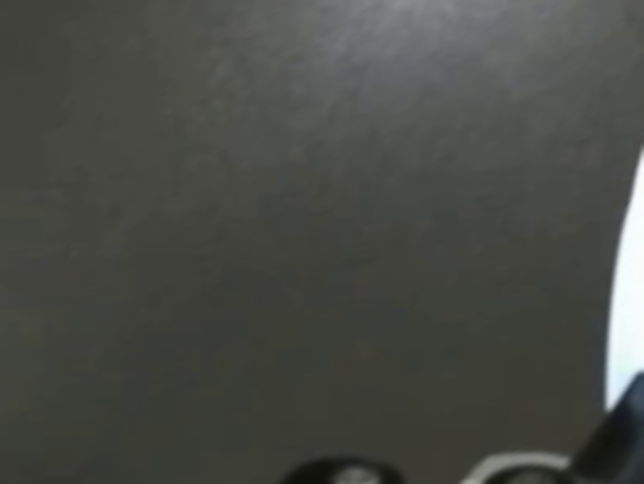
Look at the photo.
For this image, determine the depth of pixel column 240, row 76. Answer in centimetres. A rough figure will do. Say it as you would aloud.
thirty-three centimetres
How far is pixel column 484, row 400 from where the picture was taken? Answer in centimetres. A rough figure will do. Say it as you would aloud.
thirty-four centimetres
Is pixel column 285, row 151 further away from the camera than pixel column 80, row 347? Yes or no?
no
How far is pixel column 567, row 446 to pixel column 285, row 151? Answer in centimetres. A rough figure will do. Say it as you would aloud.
eleven centimetres
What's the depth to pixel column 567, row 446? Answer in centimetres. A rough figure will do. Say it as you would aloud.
thirty-three centimetres
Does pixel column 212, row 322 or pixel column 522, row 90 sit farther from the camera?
pixel column 212, row 322
